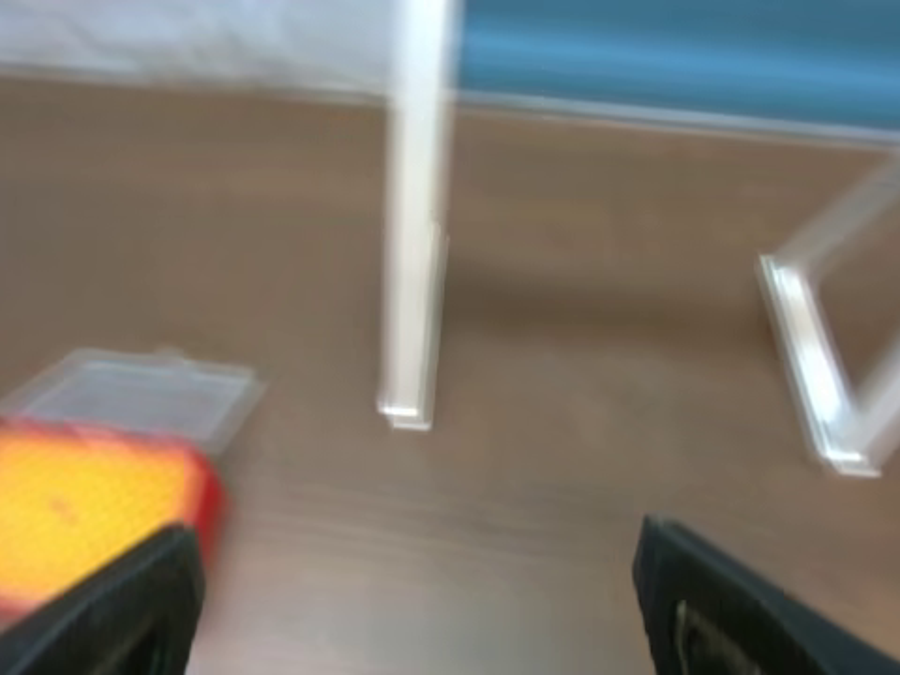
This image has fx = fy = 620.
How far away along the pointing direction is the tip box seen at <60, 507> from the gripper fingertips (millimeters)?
Roughly 157 mm.
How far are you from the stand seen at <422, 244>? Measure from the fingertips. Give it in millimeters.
223 mm in a straight line.
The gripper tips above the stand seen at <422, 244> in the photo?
No.
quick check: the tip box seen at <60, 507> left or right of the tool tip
Left!
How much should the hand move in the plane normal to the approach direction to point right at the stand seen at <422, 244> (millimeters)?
The sideways and vertical offset from the gripper's axis to the stand seen at <422, 244> is 3 mm to the left and 29 mm down.
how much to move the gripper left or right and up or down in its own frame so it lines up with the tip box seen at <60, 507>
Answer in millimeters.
Shift 186 mm to the left and 147 mm down.
